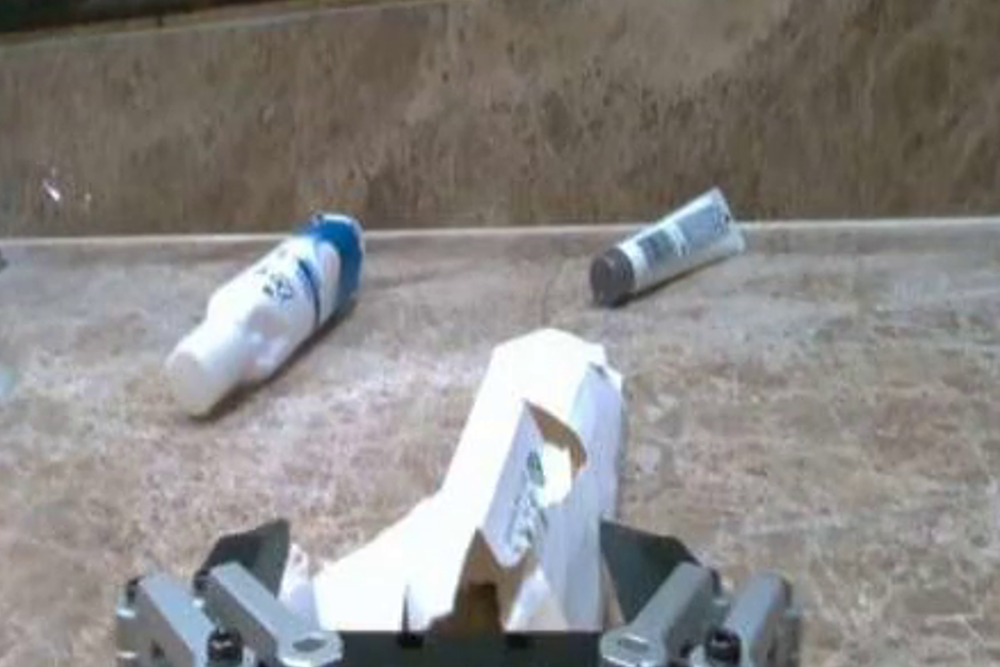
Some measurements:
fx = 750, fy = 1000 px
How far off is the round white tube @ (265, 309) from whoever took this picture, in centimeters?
35.8
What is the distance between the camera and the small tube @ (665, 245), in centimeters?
41.2
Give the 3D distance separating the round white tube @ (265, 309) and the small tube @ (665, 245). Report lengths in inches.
8.6
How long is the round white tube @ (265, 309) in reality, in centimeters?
13.5
